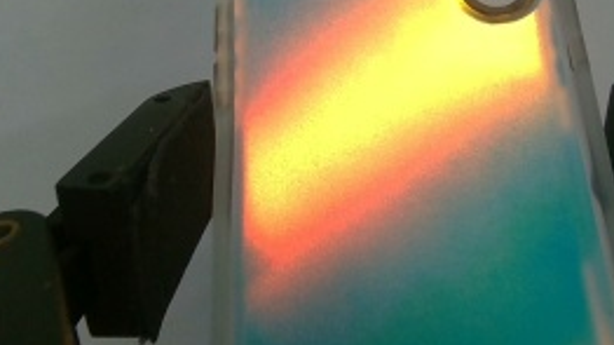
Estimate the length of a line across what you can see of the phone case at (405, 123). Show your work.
Actual size ≈ 6.6 cm
Edges: (216, 123), (601, 123)
Size in pixels = 601 - 216 = 385 px
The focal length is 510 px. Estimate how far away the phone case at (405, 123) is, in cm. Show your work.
Distance from the camera = focal length * actual size / size in pixels = 510 * 6.6 / 385 = 8.7 cm
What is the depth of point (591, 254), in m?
0.08
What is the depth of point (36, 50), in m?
0.16
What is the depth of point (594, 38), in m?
0.21
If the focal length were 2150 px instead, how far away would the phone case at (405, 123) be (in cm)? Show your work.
Distance from the camera = focal length * actual size / size in pixels = 2150 * 6.6 / 385 = 36.9 cm
